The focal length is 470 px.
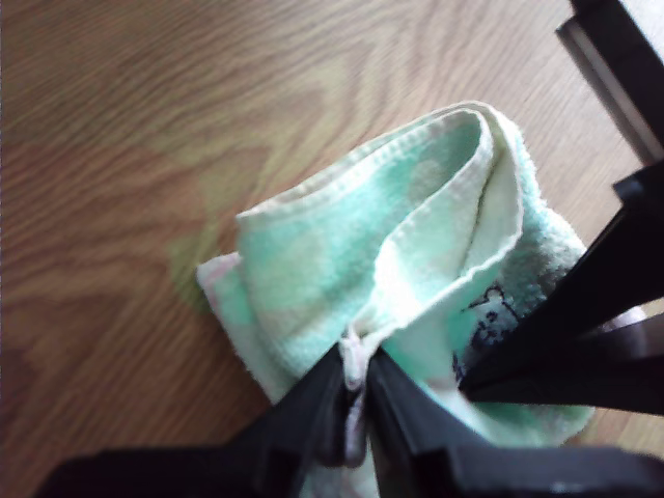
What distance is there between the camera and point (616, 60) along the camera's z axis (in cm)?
12.5

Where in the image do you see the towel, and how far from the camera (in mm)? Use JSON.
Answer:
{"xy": [341, 258], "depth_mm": 146}

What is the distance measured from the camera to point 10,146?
0.148 m

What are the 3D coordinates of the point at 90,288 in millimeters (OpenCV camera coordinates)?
(-77, 11, 147)

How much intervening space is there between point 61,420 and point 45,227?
2.29 inches

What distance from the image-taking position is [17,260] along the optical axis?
14.2 centimetres

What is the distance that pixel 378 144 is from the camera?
0.166 metres

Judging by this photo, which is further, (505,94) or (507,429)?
(505,94)

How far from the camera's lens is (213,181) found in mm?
167

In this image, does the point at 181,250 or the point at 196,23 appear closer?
the point at 181,250

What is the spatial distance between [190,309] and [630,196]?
0.129m

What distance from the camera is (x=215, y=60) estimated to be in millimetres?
178

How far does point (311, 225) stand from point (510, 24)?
0.169 meters

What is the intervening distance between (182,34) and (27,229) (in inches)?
3.50

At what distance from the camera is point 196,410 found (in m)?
0.148

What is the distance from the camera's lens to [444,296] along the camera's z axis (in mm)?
138

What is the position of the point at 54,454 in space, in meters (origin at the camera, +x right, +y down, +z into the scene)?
(-0.081, 0.057, 0.134)

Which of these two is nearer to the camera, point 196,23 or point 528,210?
point 528,210
